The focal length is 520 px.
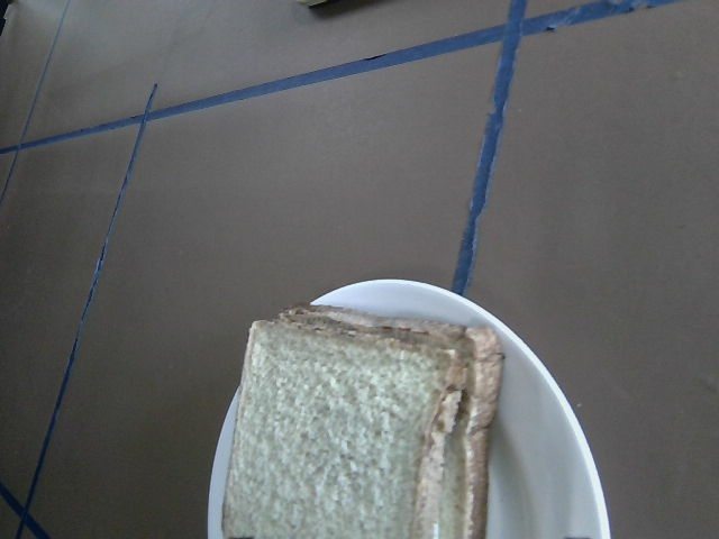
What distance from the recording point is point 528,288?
23.6 cm

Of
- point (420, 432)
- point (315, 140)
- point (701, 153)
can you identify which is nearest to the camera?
point (420, 432)

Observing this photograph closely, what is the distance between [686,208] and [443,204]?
11.2 centimetres

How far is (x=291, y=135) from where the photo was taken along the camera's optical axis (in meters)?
0.38

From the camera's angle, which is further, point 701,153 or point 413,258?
point 413,258

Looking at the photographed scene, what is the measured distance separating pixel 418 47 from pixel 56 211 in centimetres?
51.7

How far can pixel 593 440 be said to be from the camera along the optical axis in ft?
0.67

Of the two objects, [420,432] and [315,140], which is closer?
[420,432]

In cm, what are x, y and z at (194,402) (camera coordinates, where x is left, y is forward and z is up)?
(11.7, 36.6, -9.5)

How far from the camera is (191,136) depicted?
46.9cm

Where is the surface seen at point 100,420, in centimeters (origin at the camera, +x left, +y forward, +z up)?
(22.1, 44.0, -13.0)

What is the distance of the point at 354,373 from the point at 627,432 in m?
0.11

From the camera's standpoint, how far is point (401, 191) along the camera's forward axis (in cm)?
29.7

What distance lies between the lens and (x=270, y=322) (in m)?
0.24

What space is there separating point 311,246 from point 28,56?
0.89 meters

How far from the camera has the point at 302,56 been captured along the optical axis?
39.2 cm

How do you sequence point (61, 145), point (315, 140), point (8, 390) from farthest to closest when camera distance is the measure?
1. point (61, 145)
2. point (8, 390)
3. point (315, 140)

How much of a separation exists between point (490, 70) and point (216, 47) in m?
0.30

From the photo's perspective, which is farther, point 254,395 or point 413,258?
point 413,258

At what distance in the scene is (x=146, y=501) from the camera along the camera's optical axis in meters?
0.37

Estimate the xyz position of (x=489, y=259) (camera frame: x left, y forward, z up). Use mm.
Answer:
(-62, 251, 4)

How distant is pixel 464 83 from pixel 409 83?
40mm

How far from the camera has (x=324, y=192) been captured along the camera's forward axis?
0.34 metres
